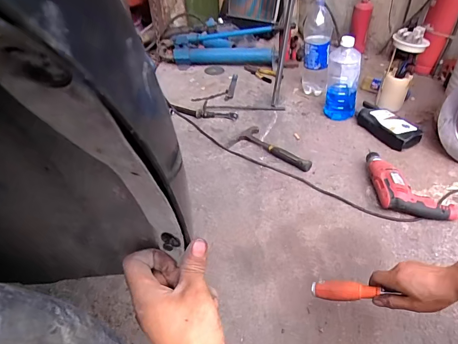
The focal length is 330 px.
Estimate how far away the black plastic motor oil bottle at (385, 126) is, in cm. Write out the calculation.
Endpoints: (358, 110), (417, 144)
True size ≈ 22.8 cm
Apparent size = √((417 - 358)² + (144 - 110)²) = 68 px
Distance = focal length · true size / apparent size = 330 · 22.8 / 68 = 110.6 cm
